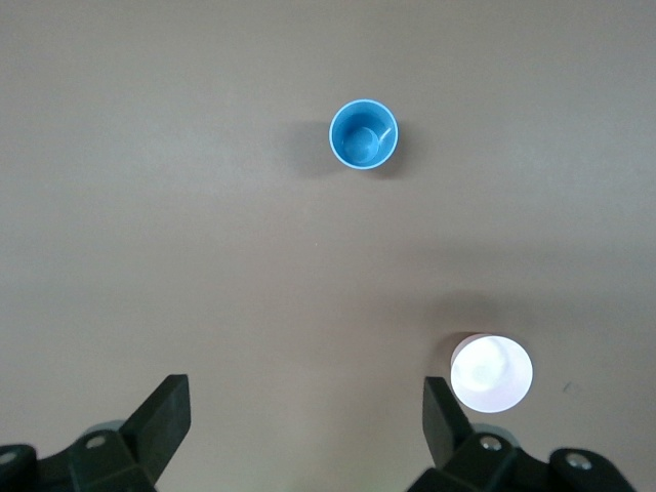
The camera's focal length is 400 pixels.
[request] For this image, determine the depth of the spot at <391, 176>.
[reply] I'd say 586 millimetres.
[request] For this image, determine the depth of the pink bowl located at <492, 374>.
[reply] It's 614 millimetres away.
[request] Could you tell me how far apart the pink bowl located at <492, 374> and the spot at <259, 183> really are?
[reply] Roughly 462 millimetres.
[request] The spot at <259, 183> — depth?
[reply] It's roughly 595 millimetres from the lens.
[request] Tell me the distance from the camera to the spot at <567, 433>.
[reply] Looks like 630 millimetres.
[request] Straight-line distance, the spot at <279, 123> to the spot at <195, 46>?
[reply] They're about 163 millimetres apart.
[request] Tell me the distance from the viewpoint to the spot at <195, 46>.
[reply] I'd estimate 571 millimetres.
[request] Along the viewing direction, how far away is the spot at <279, 123>?
[reply] Approximately 582 millimetres.
